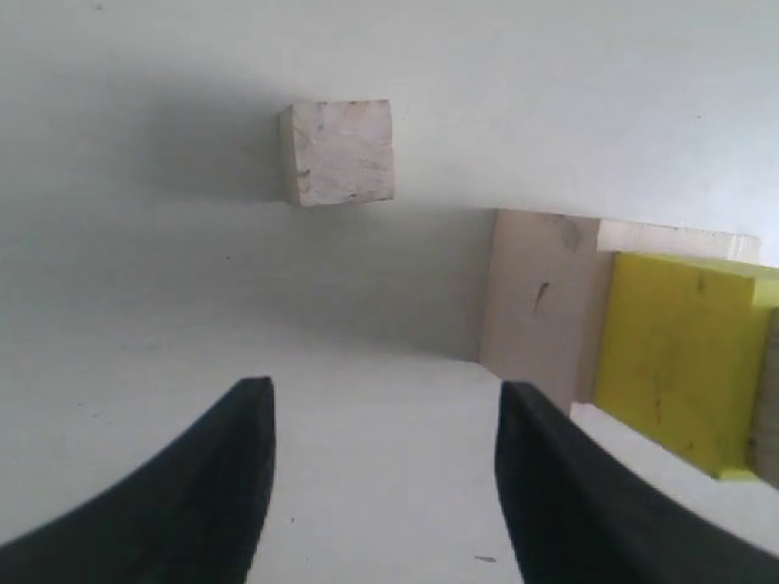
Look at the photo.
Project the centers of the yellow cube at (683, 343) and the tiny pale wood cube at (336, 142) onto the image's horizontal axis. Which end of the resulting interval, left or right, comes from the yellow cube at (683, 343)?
right
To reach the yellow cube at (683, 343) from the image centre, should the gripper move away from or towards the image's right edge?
towards
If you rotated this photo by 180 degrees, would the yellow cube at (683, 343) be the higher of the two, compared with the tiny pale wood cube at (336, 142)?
yes
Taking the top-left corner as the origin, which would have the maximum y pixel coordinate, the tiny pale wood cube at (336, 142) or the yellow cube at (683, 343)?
the yellow cube
